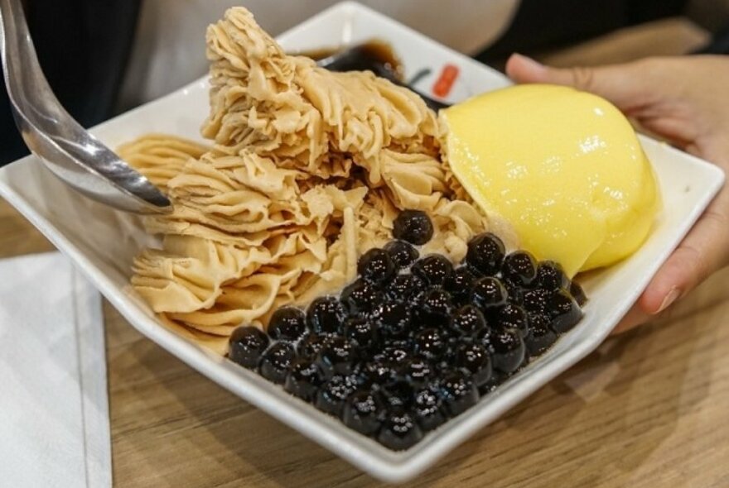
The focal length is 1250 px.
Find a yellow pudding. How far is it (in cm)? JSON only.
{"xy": [555, 172], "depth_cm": 37.7}
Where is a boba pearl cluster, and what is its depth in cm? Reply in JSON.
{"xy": [415, 334], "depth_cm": 34.1}
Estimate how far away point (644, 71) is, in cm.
45.4
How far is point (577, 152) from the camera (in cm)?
37.9
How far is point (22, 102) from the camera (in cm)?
37.1
